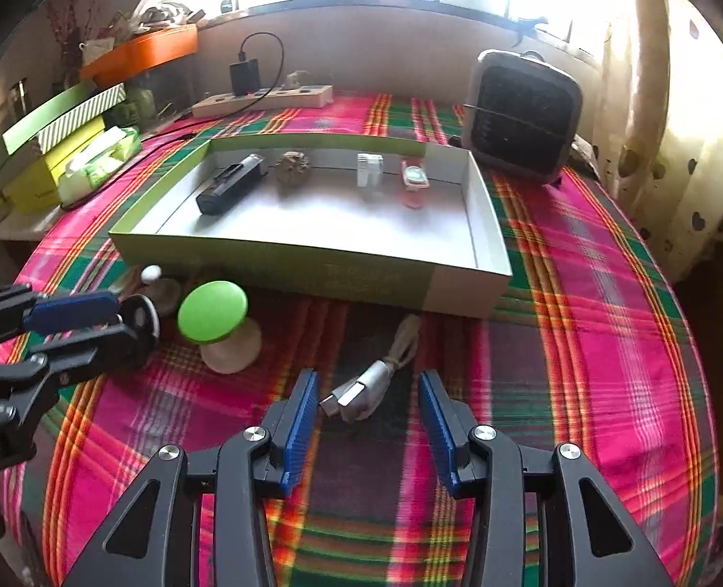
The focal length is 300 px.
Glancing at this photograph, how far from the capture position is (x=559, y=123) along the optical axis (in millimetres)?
198

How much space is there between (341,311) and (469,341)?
69 mm

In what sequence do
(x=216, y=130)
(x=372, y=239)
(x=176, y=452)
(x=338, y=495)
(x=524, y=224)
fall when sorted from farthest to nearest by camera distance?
(x=216, y=130) → (x=524, y=224) → (x=372, y=239) → (x=338, y=495) → (x=176, y=452)

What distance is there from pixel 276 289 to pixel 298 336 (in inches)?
1.28

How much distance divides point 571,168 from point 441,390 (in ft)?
1.419

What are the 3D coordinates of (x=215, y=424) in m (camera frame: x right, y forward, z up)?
(-0.066, 0.112, -0.058)

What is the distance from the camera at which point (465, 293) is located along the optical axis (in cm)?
14.1

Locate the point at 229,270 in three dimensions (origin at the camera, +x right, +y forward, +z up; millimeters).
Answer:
(-72, 150, 13)

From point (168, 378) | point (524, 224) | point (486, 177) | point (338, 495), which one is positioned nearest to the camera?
point (338, 495)

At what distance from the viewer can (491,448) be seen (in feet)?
0.222

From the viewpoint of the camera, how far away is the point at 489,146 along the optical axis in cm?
25.4

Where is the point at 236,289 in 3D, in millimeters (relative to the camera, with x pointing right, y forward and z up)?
(-56, 123, 2)

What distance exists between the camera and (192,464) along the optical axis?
0.064 meters

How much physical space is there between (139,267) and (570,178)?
0.467m

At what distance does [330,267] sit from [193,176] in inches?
7.28

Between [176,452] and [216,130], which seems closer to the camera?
[176,452]

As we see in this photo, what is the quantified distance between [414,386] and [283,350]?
0.211ft

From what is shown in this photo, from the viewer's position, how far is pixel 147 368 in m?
0.125

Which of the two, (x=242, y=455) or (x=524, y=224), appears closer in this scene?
(x=242, y=455)

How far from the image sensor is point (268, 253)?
0.453 ft

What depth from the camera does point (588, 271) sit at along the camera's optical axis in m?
0.185

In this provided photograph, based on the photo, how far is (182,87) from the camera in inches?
17.60

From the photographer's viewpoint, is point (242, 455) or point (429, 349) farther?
point (429, 349)
